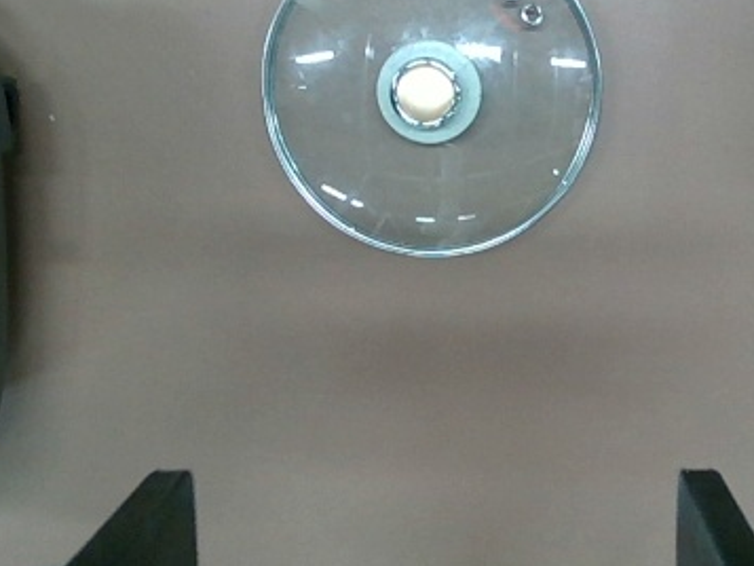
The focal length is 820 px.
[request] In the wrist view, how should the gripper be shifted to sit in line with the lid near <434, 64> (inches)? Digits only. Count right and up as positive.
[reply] (-1.1, +4.1)
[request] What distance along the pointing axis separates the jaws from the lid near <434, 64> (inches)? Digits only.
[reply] 15.1
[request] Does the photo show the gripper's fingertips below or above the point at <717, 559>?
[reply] above
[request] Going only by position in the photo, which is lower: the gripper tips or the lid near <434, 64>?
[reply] the gripper tips
